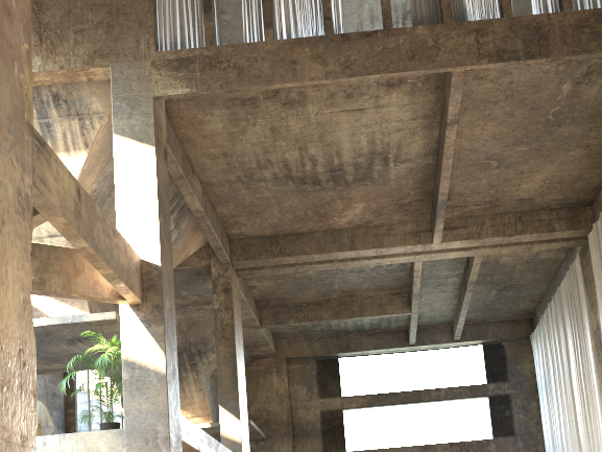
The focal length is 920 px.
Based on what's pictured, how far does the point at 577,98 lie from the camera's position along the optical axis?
52.6ft

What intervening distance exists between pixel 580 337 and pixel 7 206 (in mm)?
17611

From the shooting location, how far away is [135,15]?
47.9ft

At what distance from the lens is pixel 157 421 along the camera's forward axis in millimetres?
12331

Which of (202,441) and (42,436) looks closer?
(42,436)

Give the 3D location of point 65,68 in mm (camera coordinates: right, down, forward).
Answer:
(-3422, -2226, 14385)

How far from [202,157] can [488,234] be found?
6900 mm

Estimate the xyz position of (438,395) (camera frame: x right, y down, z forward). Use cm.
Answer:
(438, 531, 2870)

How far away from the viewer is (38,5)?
14796 millimetres

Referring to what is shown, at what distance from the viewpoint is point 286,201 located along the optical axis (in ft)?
63.4

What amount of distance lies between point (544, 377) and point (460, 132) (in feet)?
39.2

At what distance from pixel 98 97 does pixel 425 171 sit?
6604mm

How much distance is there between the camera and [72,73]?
14.5 metres

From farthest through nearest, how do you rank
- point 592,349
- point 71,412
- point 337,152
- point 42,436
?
point 71,412 > point 592,349 > point 337,152 > point 42,436

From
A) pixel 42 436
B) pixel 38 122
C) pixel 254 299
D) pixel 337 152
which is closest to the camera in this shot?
pixel 42 436

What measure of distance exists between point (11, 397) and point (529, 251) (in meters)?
17.2

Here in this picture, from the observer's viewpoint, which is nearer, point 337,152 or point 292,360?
point 337,152

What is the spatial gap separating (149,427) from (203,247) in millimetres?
9034

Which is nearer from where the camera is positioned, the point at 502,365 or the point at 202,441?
the point at 202,441

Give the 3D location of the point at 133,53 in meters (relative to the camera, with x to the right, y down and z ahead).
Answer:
(-2.43, -2.44, 14.37)

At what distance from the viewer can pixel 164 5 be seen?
1502cm

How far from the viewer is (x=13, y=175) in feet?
20.9

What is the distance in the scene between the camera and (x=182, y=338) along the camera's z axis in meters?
25.2
